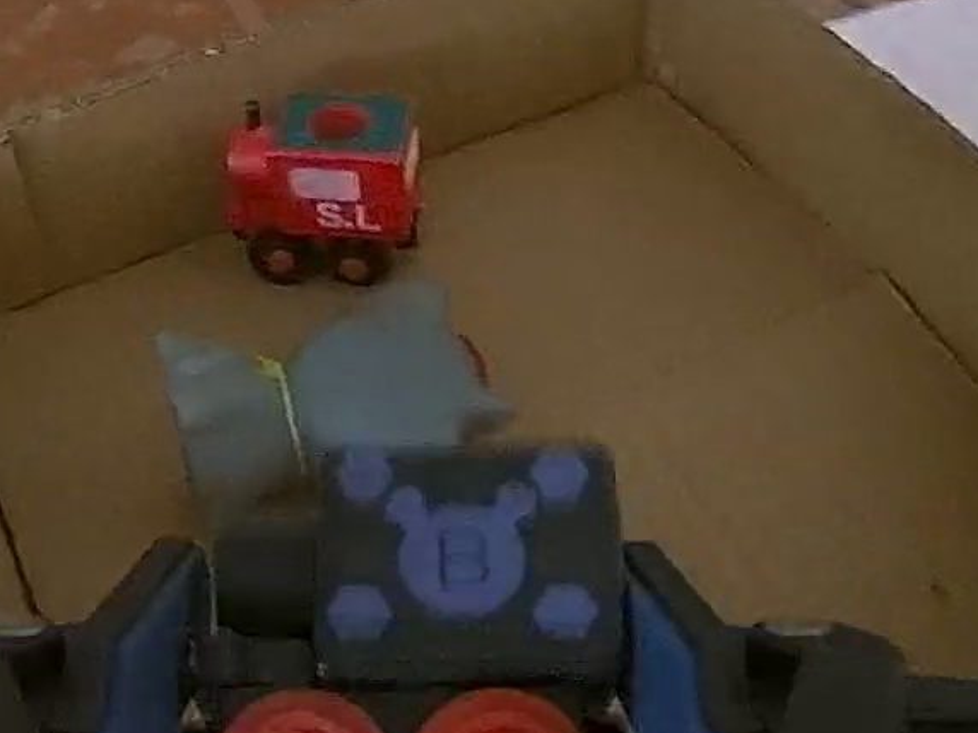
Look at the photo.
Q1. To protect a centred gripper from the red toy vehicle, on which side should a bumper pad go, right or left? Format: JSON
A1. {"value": "left"}

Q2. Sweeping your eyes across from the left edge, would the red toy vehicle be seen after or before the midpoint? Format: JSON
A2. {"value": "before"}

